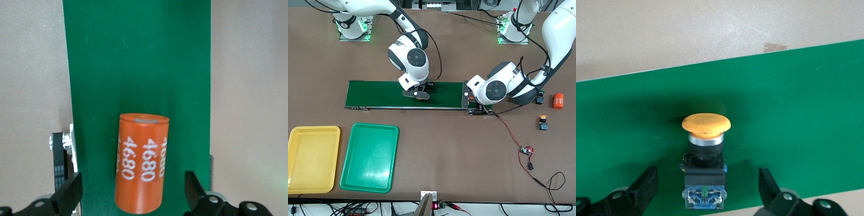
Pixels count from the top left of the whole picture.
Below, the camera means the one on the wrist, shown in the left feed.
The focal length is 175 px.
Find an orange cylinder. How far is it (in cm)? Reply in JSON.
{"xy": [141, 164], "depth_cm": 14.4}
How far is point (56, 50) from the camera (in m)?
0.212
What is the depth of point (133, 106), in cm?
17.5
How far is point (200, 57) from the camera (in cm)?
18.9
